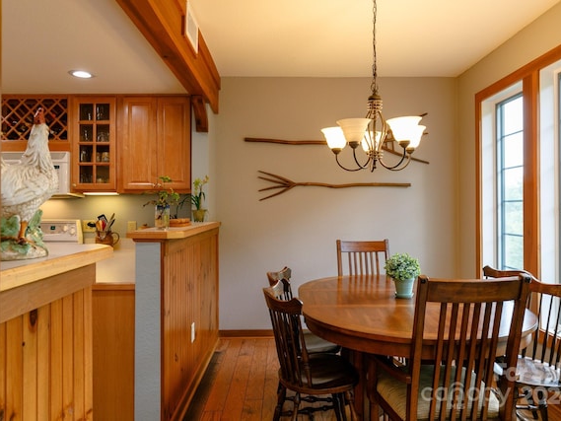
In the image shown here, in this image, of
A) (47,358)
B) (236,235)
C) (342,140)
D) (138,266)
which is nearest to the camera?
(47,358)

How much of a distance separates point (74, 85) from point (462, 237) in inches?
155

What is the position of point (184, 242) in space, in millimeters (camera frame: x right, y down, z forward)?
(-616, 203, 2376)

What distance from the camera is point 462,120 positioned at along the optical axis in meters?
3.75

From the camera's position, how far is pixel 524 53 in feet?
9.31

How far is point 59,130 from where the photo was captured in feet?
11.5

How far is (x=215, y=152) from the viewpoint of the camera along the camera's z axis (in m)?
3.76

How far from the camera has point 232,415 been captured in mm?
2373

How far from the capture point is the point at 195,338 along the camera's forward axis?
2.74m

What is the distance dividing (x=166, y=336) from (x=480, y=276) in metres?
2.88

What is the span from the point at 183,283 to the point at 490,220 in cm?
282

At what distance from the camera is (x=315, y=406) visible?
2.48 metres

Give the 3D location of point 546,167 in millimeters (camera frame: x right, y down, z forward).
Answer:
(1922, -313, 2669)

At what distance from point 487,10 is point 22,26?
3.03 metres

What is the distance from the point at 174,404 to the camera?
85.6 inches

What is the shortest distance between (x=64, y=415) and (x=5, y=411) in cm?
24

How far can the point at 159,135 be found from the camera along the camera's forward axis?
11.3 feet

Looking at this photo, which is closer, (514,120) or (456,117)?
(514,120)

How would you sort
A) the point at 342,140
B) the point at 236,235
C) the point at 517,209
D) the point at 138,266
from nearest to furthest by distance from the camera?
1. the point at 138,266
2. the point at 342,140
3. the point at 517,209
4. the point at 236,235

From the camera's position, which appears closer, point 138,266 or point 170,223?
point 138,266

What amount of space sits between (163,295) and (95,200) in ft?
7.23

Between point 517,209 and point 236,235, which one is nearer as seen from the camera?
point 517,209

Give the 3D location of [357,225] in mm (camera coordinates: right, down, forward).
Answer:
(793, 152, 3808)
